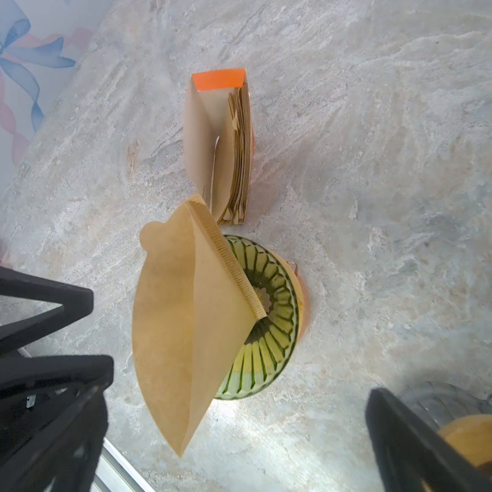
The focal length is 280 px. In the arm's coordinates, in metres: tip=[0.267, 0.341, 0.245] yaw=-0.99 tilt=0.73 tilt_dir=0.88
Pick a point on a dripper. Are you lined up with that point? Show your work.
Dripper: pixel (270, 340)
Spot straight below the gripper: (275, 354)
Offset right in the picture ≈ -0.004 m
Offset up in the picture ≈ 0.009 m
Picture right, in the arm's axes = (cos(yaw), sin(yaw)) = (cos(-0.99), sin(-0.99)) = (0.549, -0.836)
Picture up, in the arm's axes = (-sin(yaw), cos(yaw)) = (0.836, 0.549)
Move = offset right · picture right + offset up · picture up = -0.004 · (0.549, -0.836) + 0.009 · (0.836, 0.549) = (0.005, 0.008) m
Target = tip + move = (0.267, 0.341) + (0.005, 0.008) = (0.272, 0.349) m
Length of the move = √(0.005² + 0.008²) = 0.009 m
Lined up (within 0.02 m)? 0.009 < 0.02, so yes
